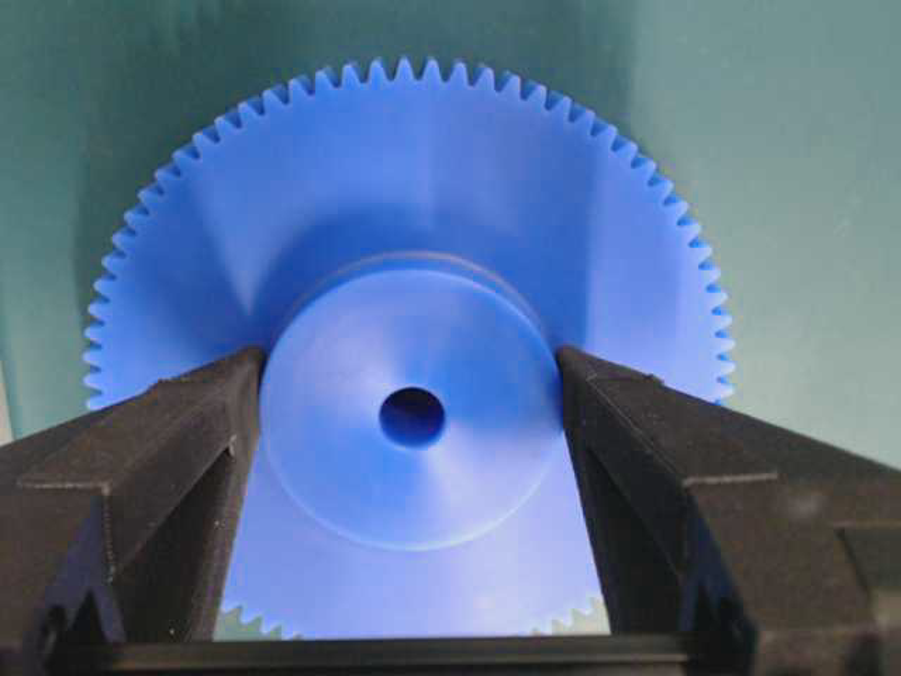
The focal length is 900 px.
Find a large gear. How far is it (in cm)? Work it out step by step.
Position in the image: (421, 238)
Edges: (86, 354), (730, 341)
Apparent size = sqrt((730 - 86)**2 + (354 - 341)**2) = 644 px
Actual size ~ 11.7 cm
Depth = focal length * actual size / apparent size = 900 * 11.7 / 644 = 16.4 cm
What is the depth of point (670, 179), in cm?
16.5
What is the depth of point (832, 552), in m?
0.086
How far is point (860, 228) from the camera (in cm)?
17.1
